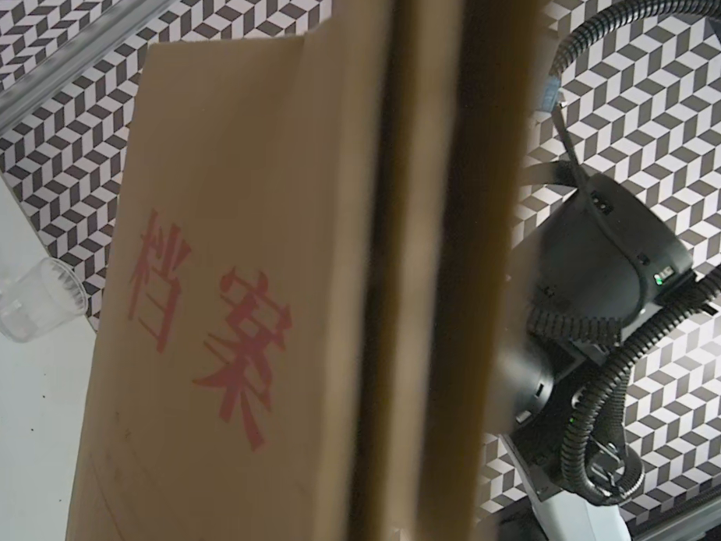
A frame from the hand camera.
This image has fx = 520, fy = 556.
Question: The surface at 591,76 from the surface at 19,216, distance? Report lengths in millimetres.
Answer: Roughly 786 millimetres.

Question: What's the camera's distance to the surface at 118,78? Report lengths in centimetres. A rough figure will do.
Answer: Maybe 72 centimetres.

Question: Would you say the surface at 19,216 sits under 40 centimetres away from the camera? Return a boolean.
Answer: false

